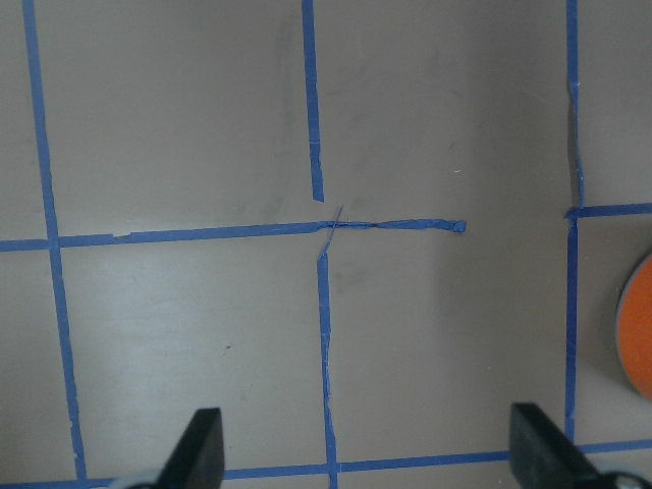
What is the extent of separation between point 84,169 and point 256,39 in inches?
7.63

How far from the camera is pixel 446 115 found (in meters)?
0.430

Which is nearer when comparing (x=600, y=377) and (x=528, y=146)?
(x=528, y=146)

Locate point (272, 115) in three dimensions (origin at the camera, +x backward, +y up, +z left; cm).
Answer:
(-42.5, 11.7, 4.9)

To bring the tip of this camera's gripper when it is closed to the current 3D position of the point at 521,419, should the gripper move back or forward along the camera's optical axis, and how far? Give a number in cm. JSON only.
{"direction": "back", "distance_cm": 2.4}

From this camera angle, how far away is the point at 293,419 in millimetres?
464

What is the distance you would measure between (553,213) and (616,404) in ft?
0.681

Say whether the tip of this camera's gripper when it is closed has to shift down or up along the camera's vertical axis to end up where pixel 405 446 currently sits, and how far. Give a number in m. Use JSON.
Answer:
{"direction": "down", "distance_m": 0.142}

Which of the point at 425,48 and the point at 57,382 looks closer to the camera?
the point at 425,48

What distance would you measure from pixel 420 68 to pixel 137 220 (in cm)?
29.1

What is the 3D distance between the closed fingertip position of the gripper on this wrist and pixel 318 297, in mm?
289

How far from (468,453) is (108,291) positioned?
0.385 meters

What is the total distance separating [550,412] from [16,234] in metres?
0.539

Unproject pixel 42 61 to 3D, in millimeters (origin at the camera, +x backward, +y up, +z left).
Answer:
(-413, 162, 250)

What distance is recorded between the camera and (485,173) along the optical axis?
438 millimetres

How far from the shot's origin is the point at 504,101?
0.430 m

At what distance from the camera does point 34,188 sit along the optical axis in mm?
427

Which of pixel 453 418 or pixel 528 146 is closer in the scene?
pixel 528 146

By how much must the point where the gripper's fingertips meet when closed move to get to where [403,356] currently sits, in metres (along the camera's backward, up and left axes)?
(-0.298, -0.049, -0.062)

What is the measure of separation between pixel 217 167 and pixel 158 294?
132mm

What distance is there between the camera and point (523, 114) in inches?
17.02

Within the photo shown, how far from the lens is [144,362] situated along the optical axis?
451 mm

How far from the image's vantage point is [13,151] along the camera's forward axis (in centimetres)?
42.2

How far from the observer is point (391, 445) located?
1.544 feet

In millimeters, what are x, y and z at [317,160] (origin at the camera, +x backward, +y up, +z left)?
(-432, 78, 9)
